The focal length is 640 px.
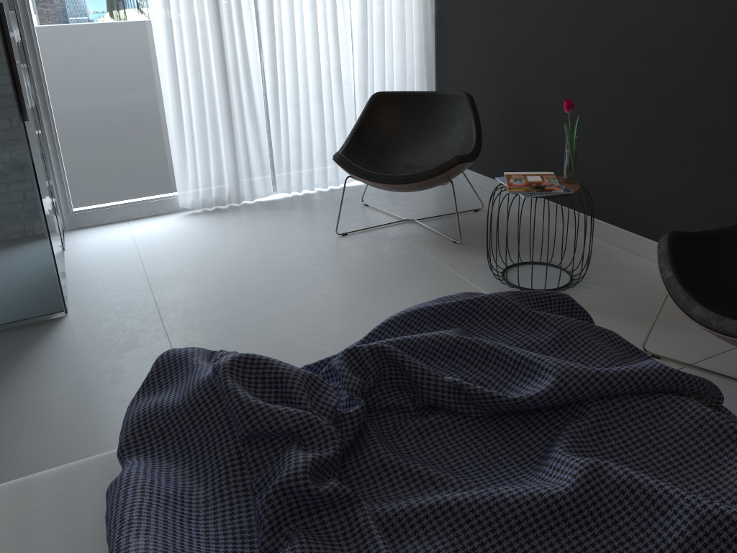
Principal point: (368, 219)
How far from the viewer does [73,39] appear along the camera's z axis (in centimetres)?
355

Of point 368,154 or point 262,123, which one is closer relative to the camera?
point 368,154

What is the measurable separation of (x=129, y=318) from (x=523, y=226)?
2.06 metres

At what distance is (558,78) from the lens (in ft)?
10.9

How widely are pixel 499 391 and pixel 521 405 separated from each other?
67 millimetres

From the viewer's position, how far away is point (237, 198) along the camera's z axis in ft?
13.3

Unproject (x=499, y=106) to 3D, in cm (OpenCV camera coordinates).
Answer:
(79, -68, 384)

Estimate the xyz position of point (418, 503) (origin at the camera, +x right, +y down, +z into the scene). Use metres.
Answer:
(0.07, 0.40, 0.90)

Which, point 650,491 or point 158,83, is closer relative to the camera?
point 650,491

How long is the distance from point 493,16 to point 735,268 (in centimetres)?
221

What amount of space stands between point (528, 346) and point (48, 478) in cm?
91

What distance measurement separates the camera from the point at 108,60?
3653 mm

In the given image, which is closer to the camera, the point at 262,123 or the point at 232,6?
the point at 232,6

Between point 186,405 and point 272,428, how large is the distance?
0.61 feet

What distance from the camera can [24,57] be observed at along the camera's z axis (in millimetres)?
3286

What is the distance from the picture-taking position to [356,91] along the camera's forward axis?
13.9 feet

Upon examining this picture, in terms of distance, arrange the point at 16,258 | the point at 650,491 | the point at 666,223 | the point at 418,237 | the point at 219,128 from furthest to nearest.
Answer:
the point at 219,128, the point at 418,237, the point at 666,223, the point at 16,258, the point at 650,491

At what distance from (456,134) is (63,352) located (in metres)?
2.28

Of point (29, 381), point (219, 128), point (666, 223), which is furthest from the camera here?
point (219, 128)

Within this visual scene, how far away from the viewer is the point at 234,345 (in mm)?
2419

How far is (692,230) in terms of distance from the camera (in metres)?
2.75

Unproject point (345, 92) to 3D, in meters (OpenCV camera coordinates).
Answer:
(-0.15, -0.84, 4.21)

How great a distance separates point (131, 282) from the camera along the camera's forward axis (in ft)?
9.90
